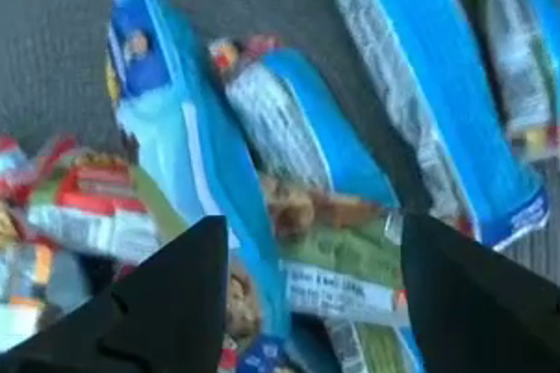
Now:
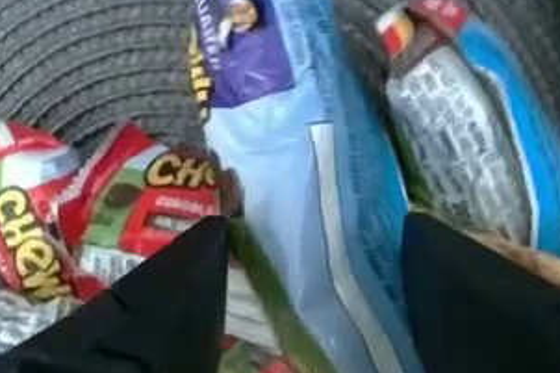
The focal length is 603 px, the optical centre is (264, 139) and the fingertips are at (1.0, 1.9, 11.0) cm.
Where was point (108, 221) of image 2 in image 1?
[47, 188]
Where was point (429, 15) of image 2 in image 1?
[248, 44]
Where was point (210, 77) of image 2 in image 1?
[119, 85]
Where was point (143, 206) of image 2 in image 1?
[72, 176]
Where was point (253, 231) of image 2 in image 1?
[145, 170]
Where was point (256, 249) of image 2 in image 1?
[148, 181]
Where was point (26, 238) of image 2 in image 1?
out of view
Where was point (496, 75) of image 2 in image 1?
[289, 77]
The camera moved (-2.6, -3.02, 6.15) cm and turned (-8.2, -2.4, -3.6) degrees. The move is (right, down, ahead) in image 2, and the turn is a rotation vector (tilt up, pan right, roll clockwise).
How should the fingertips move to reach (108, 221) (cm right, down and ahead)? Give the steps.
In image 1: (47, 188)
Lens distortion: small
Without the rotation = (47, 188) rotated by (8.2, 2.4, 3.6) degrees = (75, 89)
Parallax in y = 89 - 221 = -132 px
Pixels from centre = 89 - 139 = -50 px
Depth = (focal length * move down - pixels from centre * move ahead) / parallax = (603 * (-3.02) - (-50) * 6.15) / (-132) = (-1821.06 - (-307.5)) / (-132) = -1513.56 / (-132) = 11.5 cm
Right of the camera = (x - centre x) * depth / focal length = (108 - 264) * 11.5 / 603 = -3.0 cm
Down from the camera = (y - centre y) * depth / focal length = (221 - 139) * 11.5 / 603 = 1.6 cm
From the fingertips = (right, down, depth) - fingertips = (-3.0, 1.6, 11.5) - (1.0, 1.9, 11.0) = (-4.0, -0.3, 0.5) cm
If I closed now, would that point be between the fingertips? maybe
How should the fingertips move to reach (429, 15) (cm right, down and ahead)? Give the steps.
In image 1: (248, 44)
Lens distortion: small
Without the rotation = (248, 44) rotated by (8.2, 2.4, 3.6) degrees = (282, -47)
Parallax in x = 282 - 429 = -147 px
Pixels from centre = 282 - 264 = 18 px
Depth = (focal length * move right - pixels from centre * move ahead) / parallax = (603 * (-2.6) - 18 * 6.15) / (-147) = (-1567.8 - 110.7) / (-147) = -1678.5 / (-147) = 11.4 cm
Right of the camera = (x - centre x) * depth / focal length = (429 - 264) * 11.4 / 603 = 3.1 cm
Down from the camera = (y - centre y) * depth / focal length = (15 - 139) * 11.4 / 603 = -2.3 cm
From the fingertips = (right, down, depth) - fingertips = (3.1, -2.3, 11.4) - (1.0, 1.9, 11.0) = (2.1, -4.2, 0.4) cm
If I closed now, would that point be between the fingertips? no
